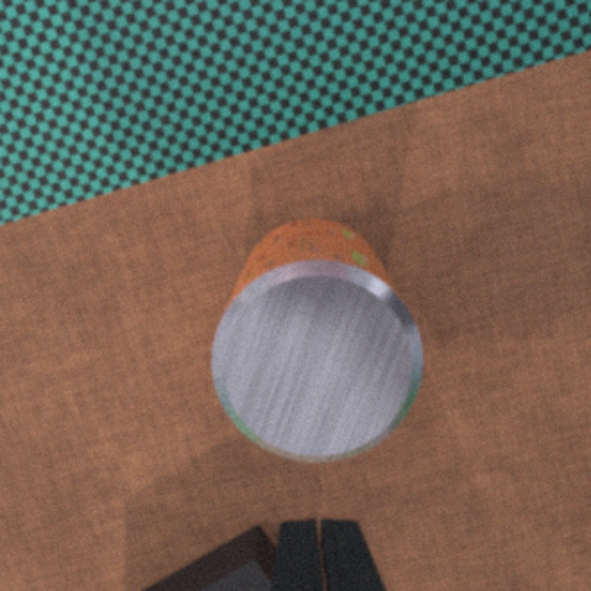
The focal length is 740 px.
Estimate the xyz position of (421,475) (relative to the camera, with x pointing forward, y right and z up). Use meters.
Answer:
(0.364, 0.063, -0.090)

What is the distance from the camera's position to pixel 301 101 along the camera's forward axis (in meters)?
0.919

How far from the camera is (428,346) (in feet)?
1.148

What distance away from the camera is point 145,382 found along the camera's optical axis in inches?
13.99

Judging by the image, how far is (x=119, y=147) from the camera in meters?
0.934

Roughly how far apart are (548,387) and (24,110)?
0.783m

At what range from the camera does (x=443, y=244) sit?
1.114 ft

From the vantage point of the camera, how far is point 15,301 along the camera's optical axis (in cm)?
34.8

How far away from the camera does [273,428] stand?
230 mm

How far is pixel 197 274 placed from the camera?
1.128 feet

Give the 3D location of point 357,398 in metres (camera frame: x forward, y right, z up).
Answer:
(0.227, 0.019, -0.032)
